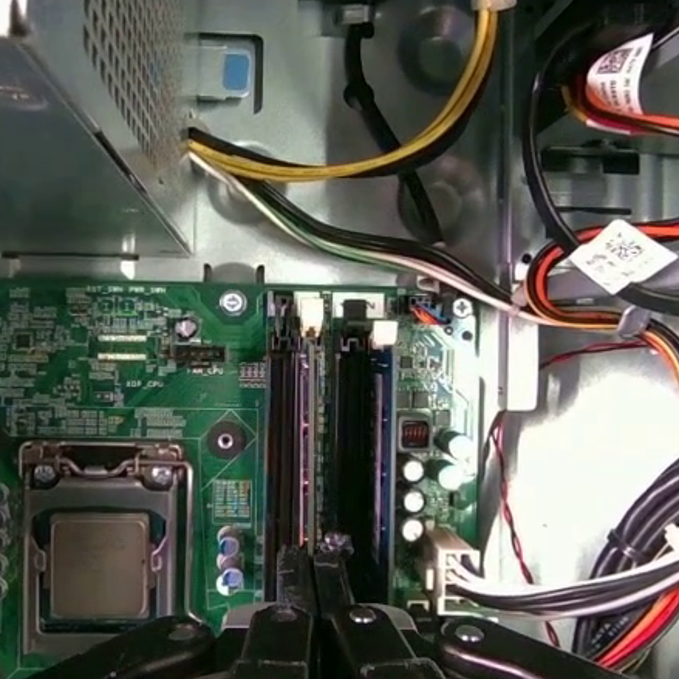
Q1. check: width of the processor socket < 70 mm? (Y/N)
A1. Y

